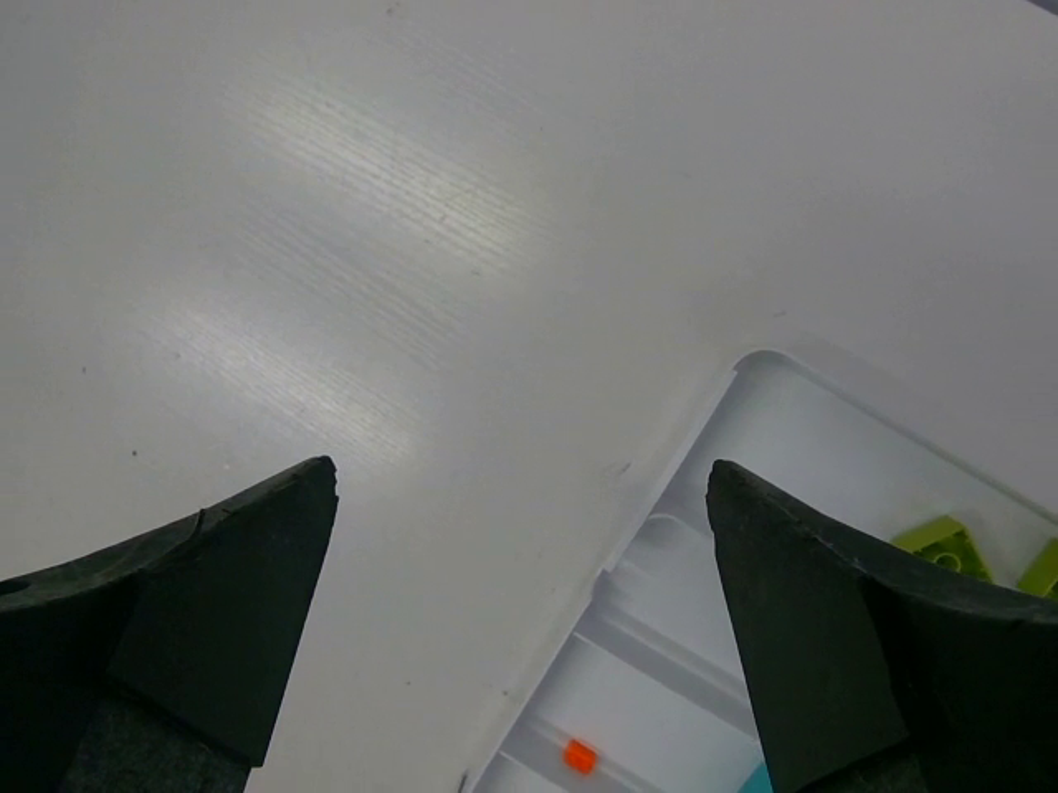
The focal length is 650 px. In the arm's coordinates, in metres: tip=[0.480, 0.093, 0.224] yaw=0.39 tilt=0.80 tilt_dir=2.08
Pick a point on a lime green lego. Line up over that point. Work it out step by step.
Lime green lego: at (943, 541)
Where the gripper would land: (583, 396)
Gap right in the image ≈ 0.180 m
Gap up in the image ≈ -0.069 m
Image right, in the arm's axes = (cos(yaw), sin(yaw)) = (cos(0.39), sin(0.39)) = (0.925, 0.380)
Image up, in the arm's axes = (-sin(yaw), cos(yaw)) = (-0.380, 0.925)
Move = gap right × image right + gap up × image up = 0.180 × (0.925, 0.380) + (-0.069) × (-0.380, 0.925) = (0.193, 0.005) m
Goal = tip + move = (0.480, 0.093) + (0.193, 0.005) = (0.673, 0.098) m
Length of the move = √(0.193² + 0.005²) = 0.193 m
Lined up to begin with (within 0.02 m)? 0.193 ≥ 0.02, so no
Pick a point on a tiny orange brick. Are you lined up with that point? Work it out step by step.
Tiny orange brick: at (582, 759)
Where the gripper would land: (583, 396)
Gap right in the image ≈ 0.001 m
Gap up in the image ≈ -0.205 m
Image right, in the arm's axes = (cos(yaw), sin(yaw)) = (cos(0.39), sin(0.39)) = (0.925, 0.380)
Image up, in the arm's axes = (-sin(yaw), cos(yaw)) = (-0.380, 0.925)
Move = gap right × image right + gap up × image up = 0.001 × (0.925, 0.380) + (-0.205) × (-0.380, 0.925) = (0.079, -0.189) m
Goal = tip + move = (0.480, 0.093) + (0.079, -0.189) = (0.559, -0.096) m
Length of the move = √(0.079² + (-0.189)²) = 0.205 m
Lined up (within 0.02 m)? 0.205 ≥ 0.02, so no
